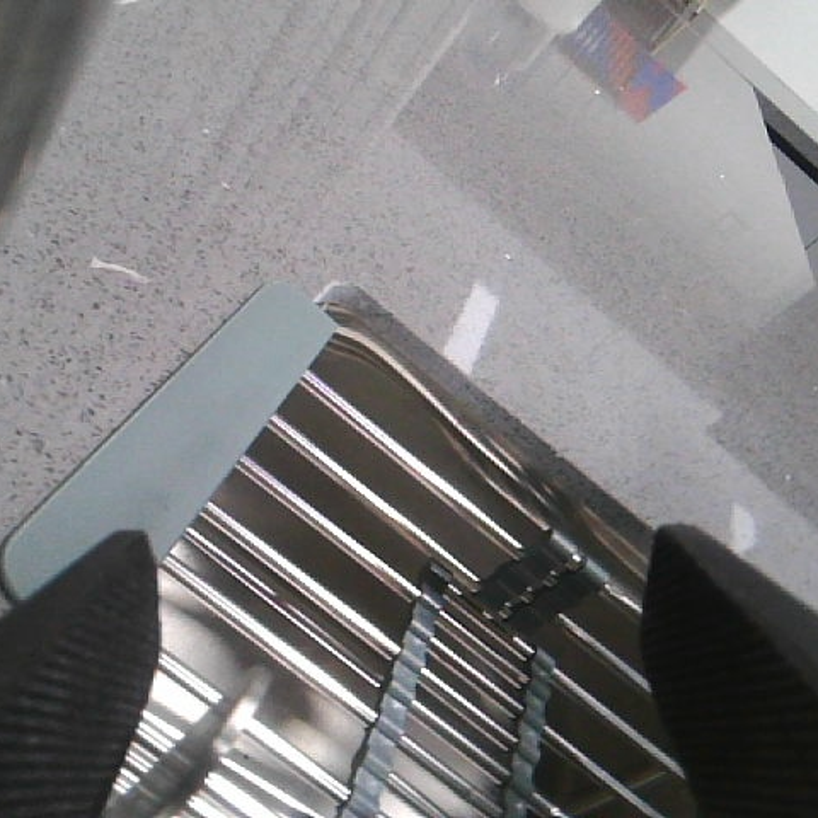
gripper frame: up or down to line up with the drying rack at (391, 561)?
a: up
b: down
b

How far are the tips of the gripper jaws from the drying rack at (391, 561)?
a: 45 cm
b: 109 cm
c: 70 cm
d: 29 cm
d

